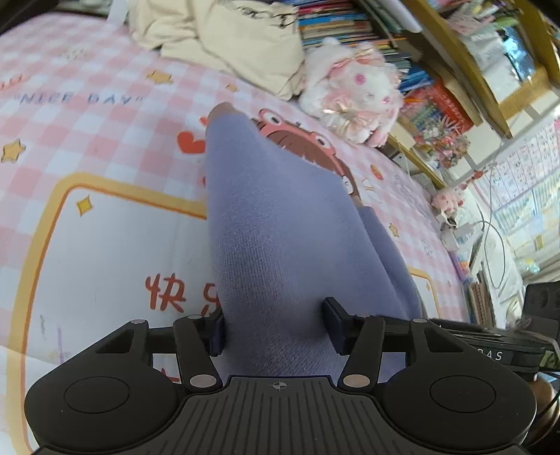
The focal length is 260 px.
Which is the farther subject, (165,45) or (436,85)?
(436,85)

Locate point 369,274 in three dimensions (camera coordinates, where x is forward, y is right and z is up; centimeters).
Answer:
(19.2, 6.8, -2.5)

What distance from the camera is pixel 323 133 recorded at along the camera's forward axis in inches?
16.39

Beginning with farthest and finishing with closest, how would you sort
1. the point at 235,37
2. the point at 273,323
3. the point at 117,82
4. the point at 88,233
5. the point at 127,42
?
the point at 235,37 → the point at 127,42 → the point at 117,82 → the point at 88,233 → the point at 273,323

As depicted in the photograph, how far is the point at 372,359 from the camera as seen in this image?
0.224 ft

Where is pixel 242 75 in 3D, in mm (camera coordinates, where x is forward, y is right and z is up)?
(349, -61, 261)

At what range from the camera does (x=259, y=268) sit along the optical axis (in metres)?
0.13

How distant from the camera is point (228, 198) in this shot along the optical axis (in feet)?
0.47

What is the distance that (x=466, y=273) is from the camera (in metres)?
0.53

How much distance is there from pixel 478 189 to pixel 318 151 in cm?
122.3

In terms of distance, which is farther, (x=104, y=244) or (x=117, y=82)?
(x=117, y=82)

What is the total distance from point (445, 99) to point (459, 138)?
130 millimetres

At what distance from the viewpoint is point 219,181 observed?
0.495ft

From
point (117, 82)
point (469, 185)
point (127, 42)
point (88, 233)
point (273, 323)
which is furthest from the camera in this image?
point (469, 185)

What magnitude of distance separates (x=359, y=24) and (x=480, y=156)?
1.680ft

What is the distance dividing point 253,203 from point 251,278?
0.04m

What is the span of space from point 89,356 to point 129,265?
0.10 m

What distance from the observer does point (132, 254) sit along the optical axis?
15.5cm

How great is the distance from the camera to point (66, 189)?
14.0 centimetres

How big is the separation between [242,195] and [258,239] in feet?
0.10

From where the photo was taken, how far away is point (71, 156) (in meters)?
0.15

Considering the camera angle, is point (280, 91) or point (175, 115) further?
point (280, 91)

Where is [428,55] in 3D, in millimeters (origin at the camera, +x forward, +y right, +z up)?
(466, 382, 482)
